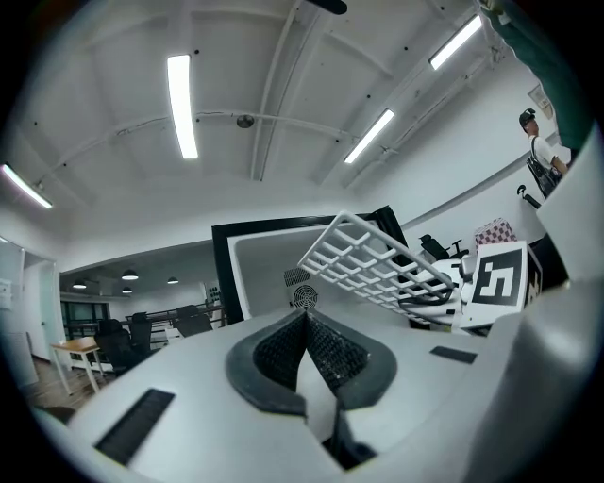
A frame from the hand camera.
Which one is deeper in the image, the surface at [185, 267] or the surface at [358, 307]? the surface at [185, 267]
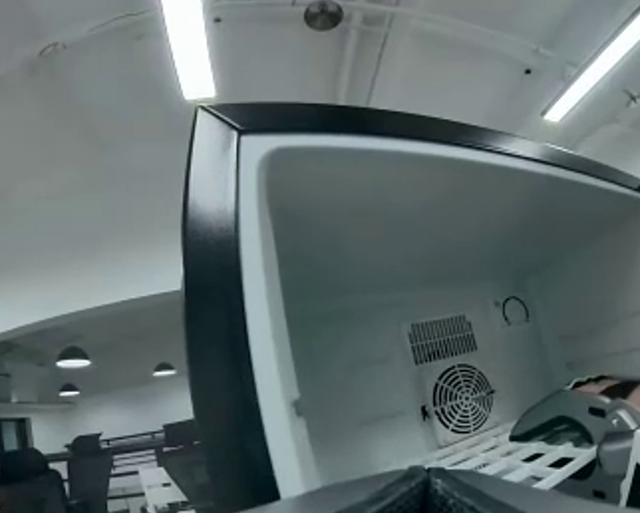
Which one is deeper in the image, the surface at [597, 221] or the surface at [374, 90]? the surface at [374, 90]
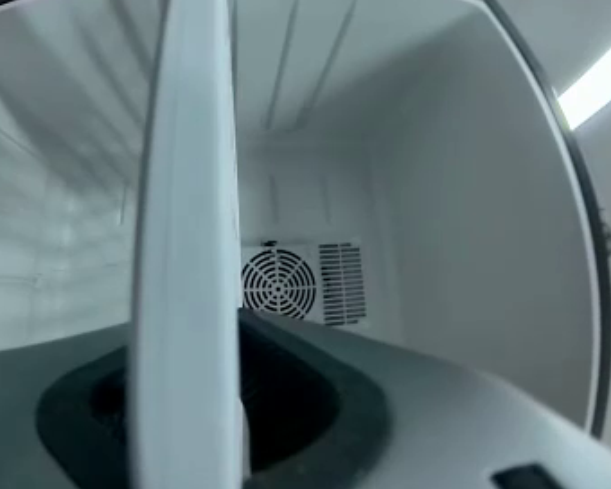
Which one is deeper in the image, the surface at [306, 155] or the surface at [92, 216]? the surface at [306, 155]
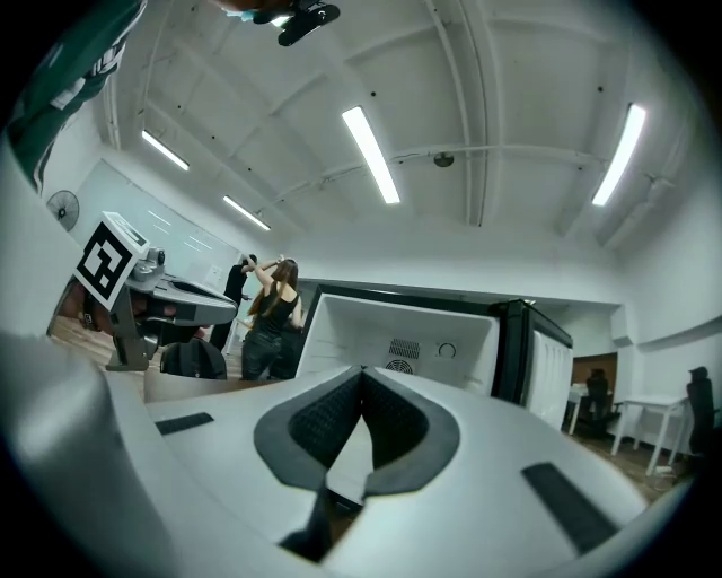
Which one is deeper in the image, the surface at [368, 245] or the surface at [460, 239]? the surface at [368, 245]
